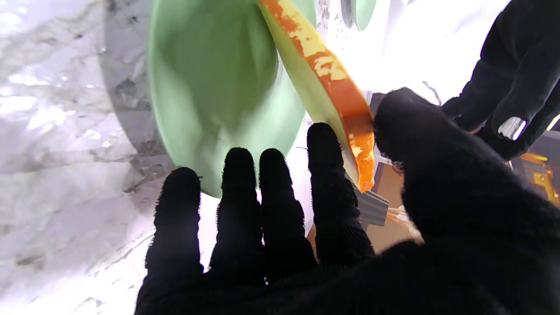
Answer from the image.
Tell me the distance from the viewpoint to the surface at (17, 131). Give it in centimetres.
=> 8.3cm
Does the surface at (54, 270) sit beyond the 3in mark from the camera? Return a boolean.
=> true
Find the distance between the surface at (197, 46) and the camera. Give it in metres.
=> 0.138m
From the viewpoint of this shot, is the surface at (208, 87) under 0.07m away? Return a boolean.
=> false
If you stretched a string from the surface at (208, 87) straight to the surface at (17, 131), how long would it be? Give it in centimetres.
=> 9.2cm
